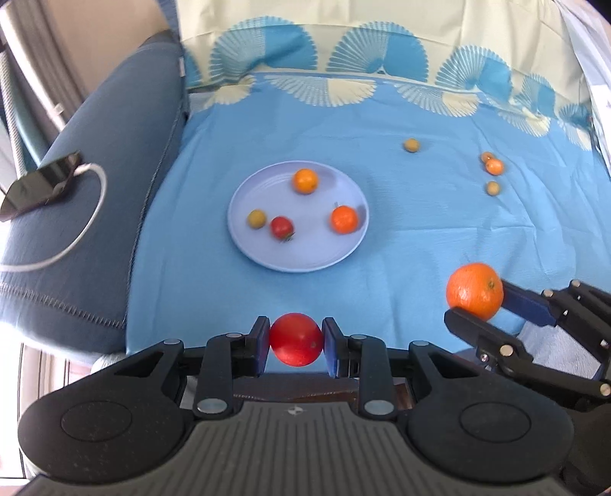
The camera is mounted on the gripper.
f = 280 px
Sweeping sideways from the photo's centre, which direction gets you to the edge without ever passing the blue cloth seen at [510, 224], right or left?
left
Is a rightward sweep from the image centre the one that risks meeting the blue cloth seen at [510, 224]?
yes
